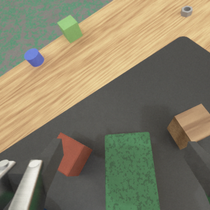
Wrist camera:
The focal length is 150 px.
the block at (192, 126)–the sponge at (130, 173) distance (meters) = 0.087
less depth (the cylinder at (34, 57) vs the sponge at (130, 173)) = sponge
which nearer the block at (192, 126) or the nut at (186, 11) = block
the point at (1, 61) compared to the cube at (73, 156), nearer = cube at (73, 156)
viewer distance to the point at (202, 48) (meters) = 0.250
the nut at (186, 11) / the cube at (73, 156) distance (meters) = 0.333
